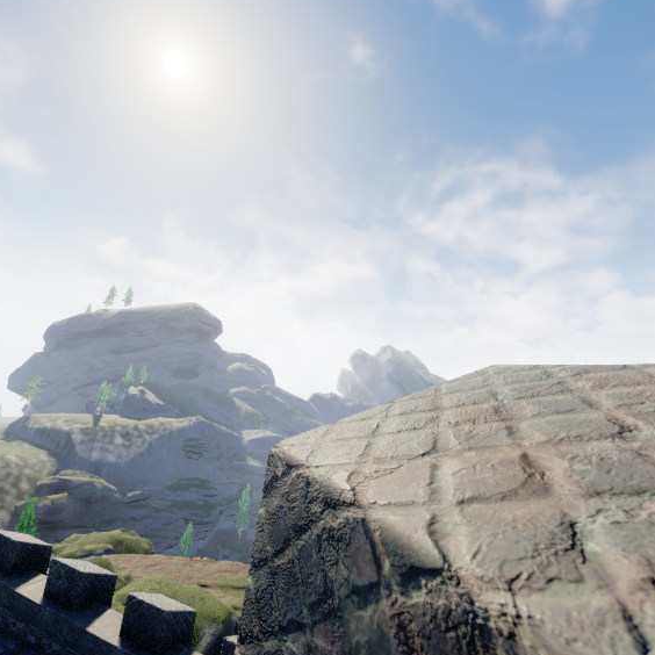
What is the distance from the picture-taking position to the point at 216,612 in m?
32.4

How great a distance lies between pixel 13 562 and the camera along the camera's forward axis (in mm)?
11410

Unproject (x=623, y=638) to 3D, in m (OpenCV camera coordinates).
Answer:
(0.33, 0.35, 0.42)

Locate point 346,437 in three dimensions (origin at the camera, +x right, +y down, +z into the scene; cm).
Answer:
(7, 41, 140)

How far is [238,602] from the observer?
43.8 m

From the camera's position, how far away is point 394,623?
673 mm

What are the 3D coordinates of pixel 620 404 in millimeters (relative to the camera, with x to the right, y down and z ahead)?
(858, 229, 1088)

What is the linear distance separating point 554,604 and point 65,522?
4088 inches

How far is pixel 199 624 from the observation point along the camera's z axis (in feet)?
104

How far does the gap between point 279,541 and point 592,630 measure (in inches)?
39.2

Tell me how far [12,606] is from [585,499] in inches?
612

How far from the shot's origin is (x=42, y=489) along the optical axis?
80861mm

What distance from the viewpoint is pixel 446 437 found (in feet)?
3.80

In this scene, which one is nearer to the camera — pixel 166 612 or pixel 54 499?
pixel 166 612

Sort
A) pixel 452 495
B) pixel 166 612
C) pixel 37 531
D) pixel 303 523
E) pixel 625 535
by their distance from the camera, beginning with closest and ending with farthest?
pixel 625 535 → pixel 452 495 → pixel 303 523 → pixel 166 612 → pixel 37 531

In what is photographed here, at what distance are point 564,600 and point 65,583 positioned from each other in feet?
46.6

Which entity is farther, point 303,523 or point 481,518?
point 303,523

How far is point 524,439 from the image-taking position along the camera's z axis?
1.01 metres

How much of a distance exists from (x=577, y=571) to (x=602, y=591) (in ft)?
0.13

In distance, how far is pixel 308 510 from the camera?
1.09 m

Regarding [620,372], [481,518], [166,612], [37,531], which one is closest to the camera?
[481,518]

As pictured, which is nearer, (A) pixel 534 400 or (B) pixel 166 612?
(A) pixel 534 400

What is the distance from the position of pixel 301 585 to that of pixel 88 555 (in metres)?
70.7
